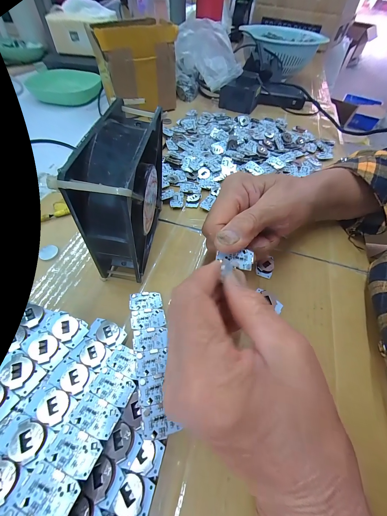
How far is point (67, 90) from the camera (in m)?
0.44
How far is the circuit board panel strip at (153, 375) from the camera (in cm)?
16.6
